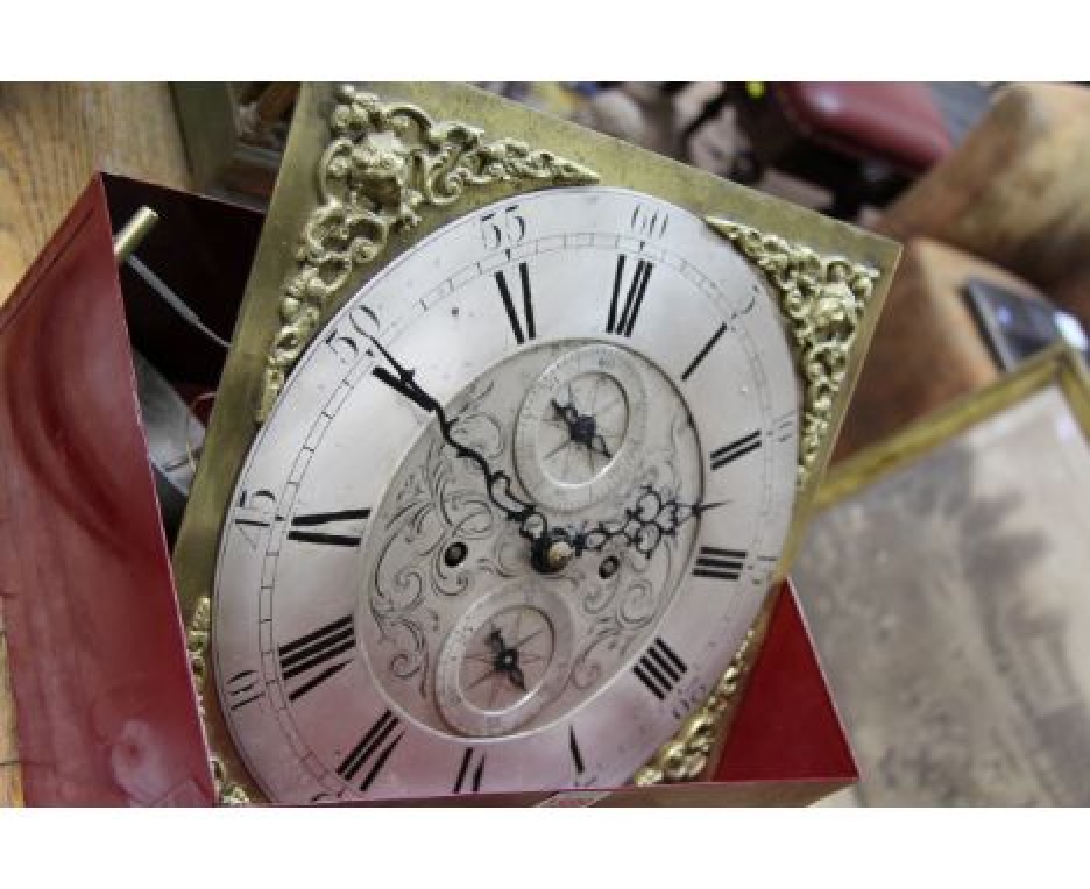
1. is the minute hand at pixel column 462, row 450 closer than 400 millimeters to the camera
no
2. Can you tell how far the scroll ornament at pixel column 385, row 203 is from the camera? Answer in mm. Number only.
619
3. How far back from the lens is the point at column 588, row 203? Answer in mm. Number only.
665
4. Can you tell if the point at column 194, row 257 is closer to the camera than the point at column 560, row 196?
no
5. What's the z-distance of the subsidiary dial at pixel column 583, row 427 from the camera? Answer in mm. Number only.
692
